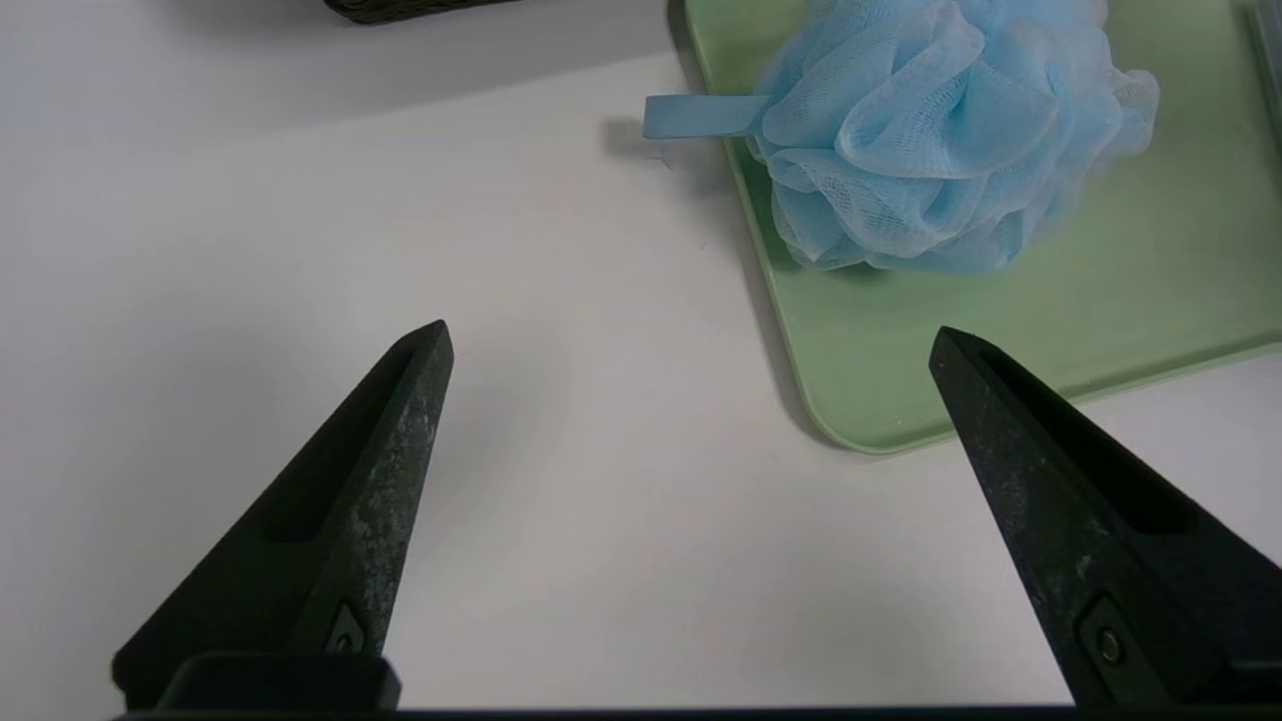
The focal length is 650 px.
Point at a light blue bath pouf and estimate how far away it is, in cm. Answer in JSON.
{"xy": [932, 131], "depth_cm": 22.0}
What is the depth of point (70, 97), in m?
0.317
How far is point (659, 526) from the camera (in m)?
0.288
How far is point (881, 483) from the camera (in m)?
0.295
